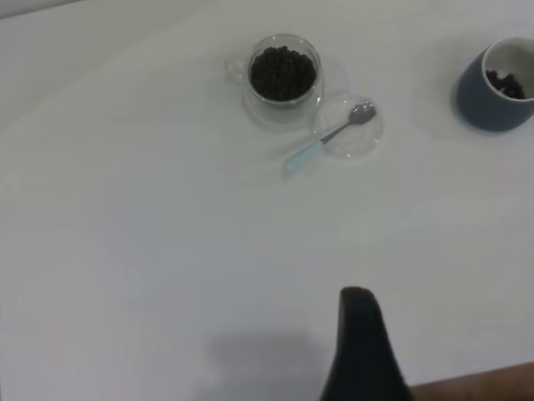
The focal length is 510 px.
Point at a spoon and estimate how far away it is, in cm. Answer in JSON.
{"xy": [362, 113], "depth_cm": 64.1}
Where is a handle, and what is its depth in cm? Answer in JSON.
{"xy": [299, 160], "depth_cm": 63.2}
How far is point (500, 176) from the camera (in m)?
0.615
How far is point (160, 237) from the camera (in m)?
0.618
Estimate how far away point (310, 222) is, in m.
0.613
